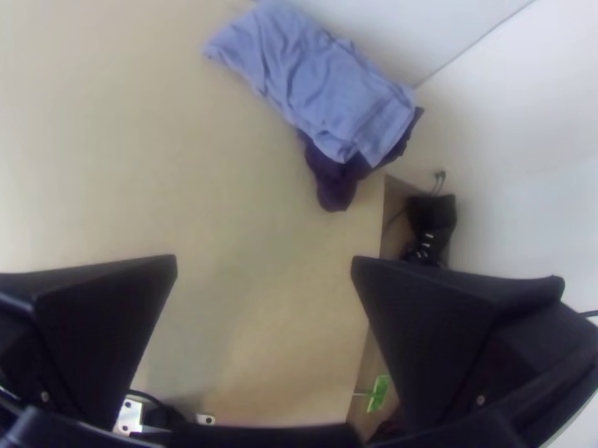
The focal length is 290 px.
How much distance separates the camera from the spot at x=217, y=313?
Depth: 31.3 centimetres.
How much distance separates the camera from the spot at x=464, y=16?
Depth: 48.8 centimetres.
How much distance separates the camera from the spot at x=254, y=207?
Depth: 35.1 centimetres.
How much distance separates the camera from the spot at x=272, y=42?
Depth: 34.3 centimetres.
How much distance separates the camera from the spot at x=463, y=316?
Depth: 5.4 centimetres.
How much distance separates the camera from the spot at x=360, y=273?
Depth: 10.4 centimetres.
